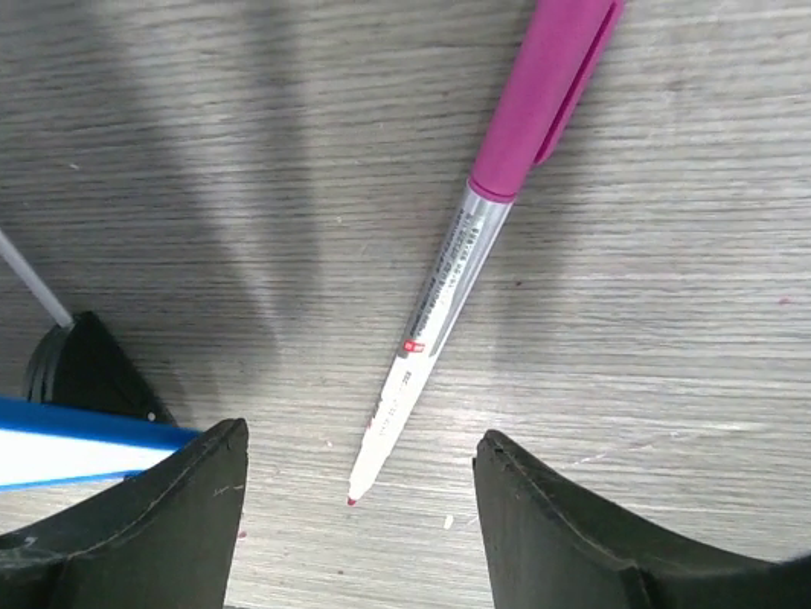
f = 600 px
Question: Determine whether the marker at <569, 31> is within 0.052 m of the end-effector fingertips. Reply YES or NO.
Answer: NO

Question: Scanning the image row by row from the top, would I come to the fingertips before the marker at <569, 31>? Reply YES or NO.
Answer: NO

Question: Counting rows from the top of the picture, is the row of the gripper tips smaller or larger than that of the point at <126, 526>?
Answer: smaller

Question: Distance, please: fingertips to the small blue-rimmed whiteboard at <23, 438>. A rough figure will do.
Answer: 0.07 m

